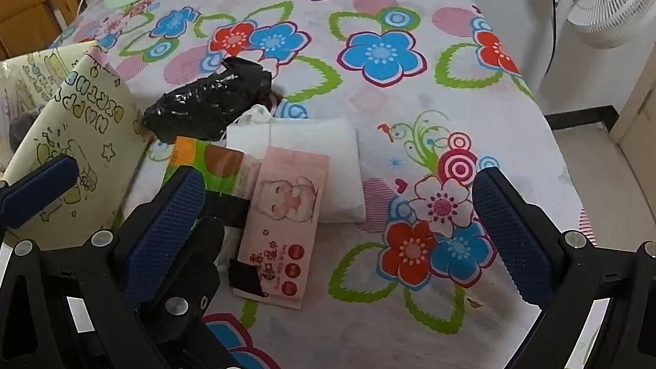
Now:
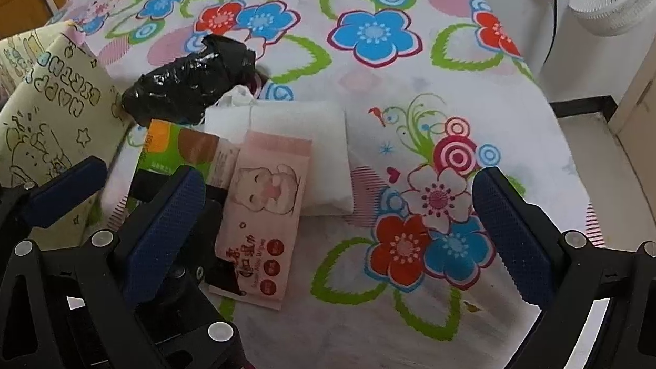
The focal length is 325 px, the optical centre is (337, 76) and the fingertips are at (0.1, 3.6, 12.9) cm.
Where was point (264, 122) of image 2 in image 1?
[282, 138]
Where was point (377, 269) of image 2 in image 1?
[388, 270]
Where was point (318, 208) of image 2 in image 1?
[334, 216]
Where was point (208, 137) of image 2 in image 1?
[232, 153]
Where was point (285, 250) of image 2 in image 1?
[305, 254]
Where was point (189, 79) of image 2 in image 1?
[210, 99]
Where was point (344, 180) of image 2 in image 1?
[357, 190]
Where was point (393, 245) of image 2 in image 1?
[402, 249]
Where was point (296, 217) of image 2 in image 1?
[314, 224]
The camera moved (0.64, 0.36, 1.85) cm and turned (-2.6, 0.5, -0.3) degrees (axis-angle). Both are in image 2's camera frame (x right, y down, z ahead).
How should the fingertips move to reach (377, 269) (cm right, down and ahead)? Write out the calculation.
In image 1: (388, 270)
Lens distortion: too large to triangulate
Depth by eye ≈ 14.2 cm
Right of the camera ≈ 2.0 cm
Down from the camera ≈ 9.7 cm
From the fingertips = (right, down, depth) − fingertips = (2.0, 9.7, 14.2) − (0.1, 3.6, 12.9) = (1.9, 6.1, 1.3) cm
Would the fingertips close on that exact spot? no
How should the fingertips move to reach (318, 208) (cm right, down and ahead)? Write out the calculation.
In image 1: (334, 216)
Lens distortion: small
With the camera's turn undone = (334, 216) rotated by (2.6, -0.5, 0.3) degrees = (331, 199)
Parallax in x = 331 − 318 = 13 px
Pixels from centre = 331 − 337 = -6 px
Depth = (focal length × move right − pixels from centre × move ahead) ÷ parallax = (325 × 0.64 − (-6) × 1.85) ÷ 13 = (208 − (-11.1)) ÷ 13 = 219.1 ÷ 13 = 16.9 cm
Right of the camera ≈ -1.1 cm
Down from the camera ≈ 7.2 cm
From the fingertips = (right, down, depth) − fingertips = (-1.1, 7.2, 16.9) − (0.1, 3.6, 12.9) = (-1.2, 3.6, 4.0) cm
Would the fingertips close on that exact spot? no
